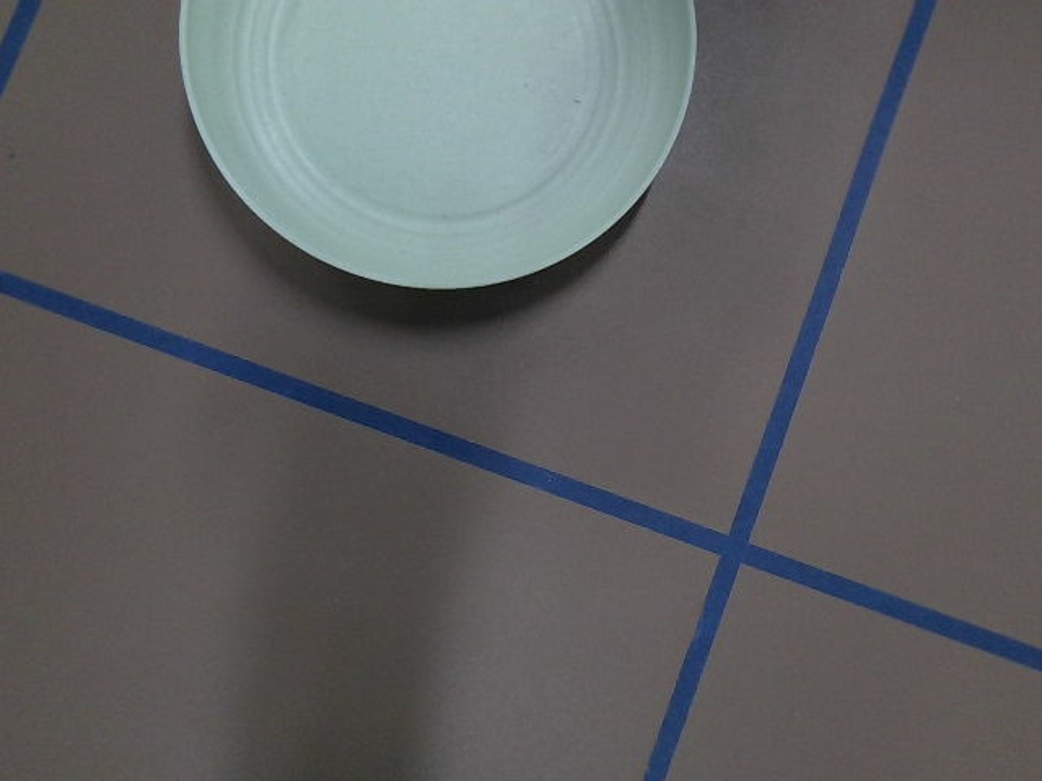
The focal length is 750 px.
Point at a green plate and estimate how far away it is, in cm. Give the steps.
Location: (425, 142)
Endpoints: (205, 143), (671, 143)
Size in pixels = 671 - 205 = 466 px
Actual size ~ 20.3 cm
Distance = focal length * actual size / size in pixels = 750 * 20.3 / 466 = 32.7 cm
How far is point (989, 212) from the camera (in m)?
0.368
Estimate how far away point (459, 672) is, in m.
0.353
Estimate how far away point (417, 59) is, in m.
0.355
